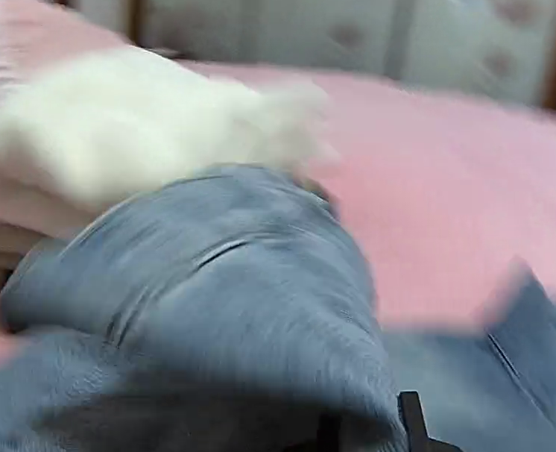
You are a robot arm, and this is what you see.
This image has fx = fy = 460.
Comparing how far the spot at (527,54) and the spot at (81,25) are from the camera, the farther is the spot at (527,54).
The range from the camera to the spot at (452,48) is 189 centimetres.
The image puts the spot at (33,86) at a depth of 33 centimetres.
In this image, the depth of the spot at (446,114) is roughly 107 centimetres.
The estimated depth of the spot at (100,113) from the camera is 33 centimetres.
From where the picture was taken, the spot at (384,133) is about 85 centimetres away.
